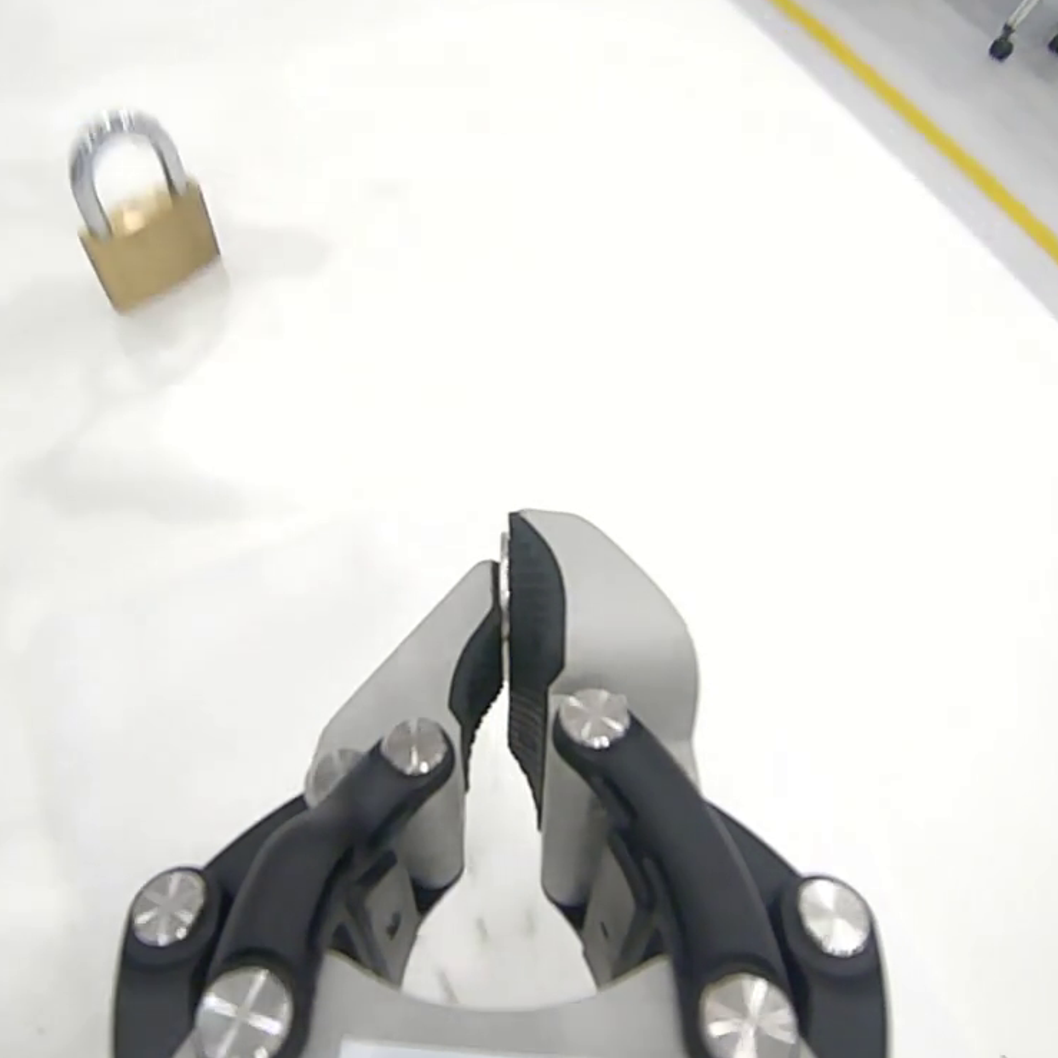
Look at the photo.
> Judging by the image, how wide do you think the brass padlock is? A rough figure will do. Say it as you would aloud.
forty millimetres
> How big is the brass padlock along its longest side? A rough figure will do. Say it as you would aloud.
fifty-nine millimetres
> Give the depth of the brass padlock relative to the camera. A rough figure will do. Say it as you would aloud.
two hundred thirty-seven millimetres
